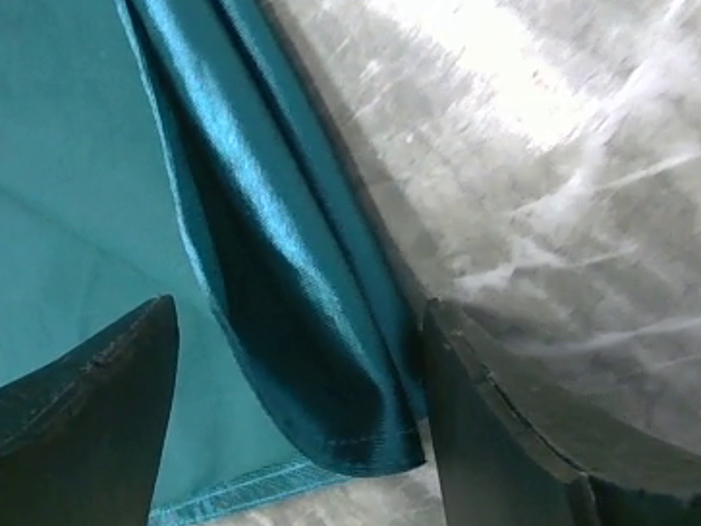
Answer this for the image: pixel [298, 10] closer to the camera than pixel [553, 525]? True or false?
Answer:
False.
What's the distance between pixel [557, 501] and pixel [41, 62]? [millimetres]
Answer:
194 millimeters.
Depth order question: does pixel [41, 62] come after pixel [271, 221] going away from the camera? True or false?
Answer:
True.
i need the depth for pixel [358, 217]
[millimetres]
Answer:
152 millimeters.
Pixel [557, 501] and pixel [431, 35]: which of them is farther from the lens?
Answer:
Pixel [431, 35].
what's the real distance pixel [431, 35] to pixel [358, 217]
[millimetres]
Answer:
38 millimeters.
